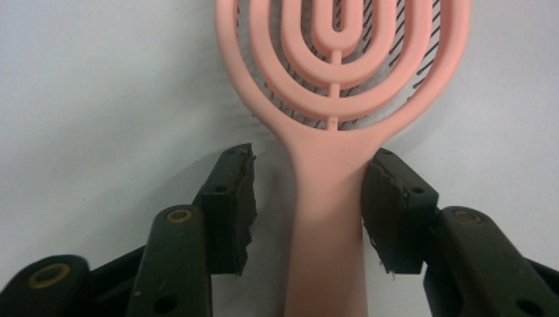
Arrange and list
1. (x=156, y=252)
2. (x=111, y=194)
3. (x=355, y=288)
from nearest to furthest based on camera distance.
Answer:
(x=156, y=252) → (x=355, y=288) → (x=111, y=194)

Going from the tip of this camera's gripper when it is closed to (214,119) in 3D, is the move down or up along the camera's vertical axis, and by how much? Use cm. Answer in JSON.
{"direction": "up", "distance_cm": 2.3}

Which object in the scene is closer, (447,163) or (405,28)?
(405,28)

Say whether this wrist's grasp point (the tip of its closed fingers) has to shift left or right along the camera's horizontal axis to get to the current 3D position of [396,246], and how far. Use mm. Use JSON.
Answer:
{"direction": "right", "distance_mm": 18}

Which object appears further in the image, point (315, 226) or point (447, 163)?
point (447, 163)

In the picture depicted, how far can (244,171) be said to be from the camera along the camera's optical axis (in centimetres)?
8.2

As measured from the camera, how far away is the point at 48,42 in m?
0.115

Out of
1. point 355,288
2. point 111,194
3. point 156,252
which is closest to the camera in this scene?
point 156,252

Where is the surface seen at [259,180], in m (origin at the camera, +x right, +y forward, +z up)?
(-0.008, 0.109, -0.008)

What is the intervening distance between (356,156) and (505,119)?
7.5 cm

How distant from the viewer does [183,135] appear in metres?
0.111

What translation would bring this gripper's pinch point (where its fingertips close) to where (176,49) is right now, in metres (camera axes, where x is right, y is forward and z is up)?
(-0.052, 0.002, 0.052)

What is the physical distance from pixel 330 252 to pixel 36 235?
0.106 m

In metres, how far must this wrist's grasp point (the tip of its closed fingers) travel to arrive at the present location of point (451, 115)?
0.064

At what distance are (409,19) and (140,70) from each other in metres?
0.099

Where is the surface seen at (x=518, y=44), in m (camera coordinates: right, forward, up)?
(0.100, 0.119, 0.048)

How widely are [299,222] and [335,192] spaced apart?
0.014 m

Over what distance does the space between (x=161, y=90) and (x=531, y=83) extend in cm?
15.0

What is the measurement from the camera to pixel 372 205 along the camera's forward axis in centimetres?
7.8

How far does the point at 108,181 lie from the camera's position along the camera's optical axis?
0.353 ft

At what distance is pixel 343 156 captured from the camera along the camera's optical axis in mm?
86

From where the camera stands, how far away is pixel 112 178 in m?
0.108

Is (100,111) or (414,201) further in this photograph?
(100,111)

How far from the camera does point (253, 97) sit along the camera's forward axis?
0.277 feet

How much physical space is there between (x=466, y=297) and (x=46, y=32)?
162 mm

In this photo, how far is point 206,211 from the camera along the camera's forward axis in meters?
0.070

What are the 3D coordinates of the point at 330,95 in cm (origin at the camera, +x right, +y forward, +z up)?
(1.5, 8.7, 1.9)
